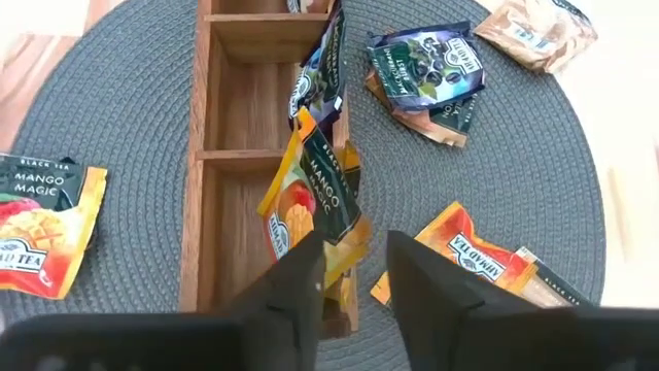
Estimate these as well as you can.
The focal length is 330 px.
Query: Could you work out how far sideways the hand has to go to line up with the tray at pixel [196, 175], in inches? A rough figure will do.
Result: 3 to the left
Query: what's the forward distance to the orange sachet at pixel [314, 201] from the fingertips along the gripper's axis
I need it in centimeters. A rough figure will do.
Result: 3
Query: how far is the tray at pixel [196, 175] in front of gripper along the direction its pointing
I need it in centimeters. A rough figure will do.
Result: 5
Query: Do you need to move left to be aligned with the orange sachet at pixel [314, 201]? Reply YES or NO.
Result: YES.
